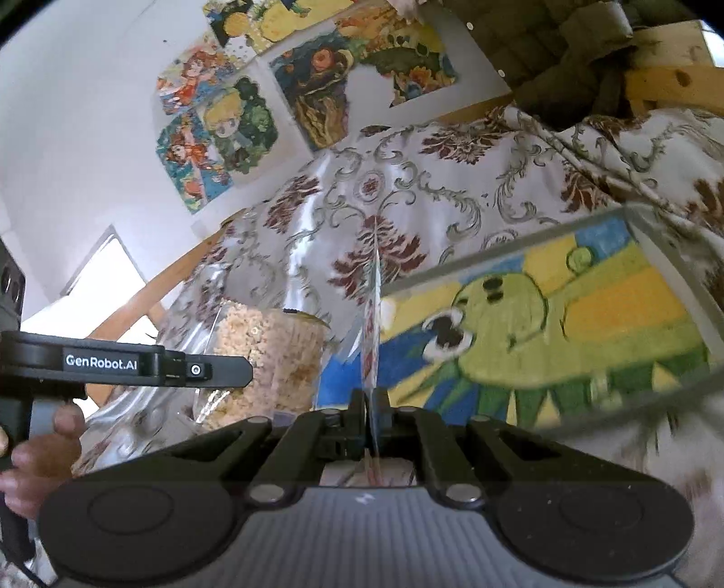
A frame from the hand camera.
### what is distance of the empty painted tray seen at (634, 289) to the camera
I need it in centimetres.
23.0cm.

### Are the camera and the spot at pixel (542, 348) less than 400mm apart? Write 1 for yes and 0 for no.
1

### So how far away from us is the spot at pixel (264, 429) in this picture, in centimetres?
8.4cm.

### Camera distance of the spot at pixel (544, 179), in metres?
0.453m.

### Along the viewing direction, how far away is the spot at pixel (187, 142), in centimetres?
99.3cm.

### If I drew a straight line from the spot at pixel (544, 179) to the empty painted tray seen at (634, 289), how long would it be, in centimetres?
30.0cm.

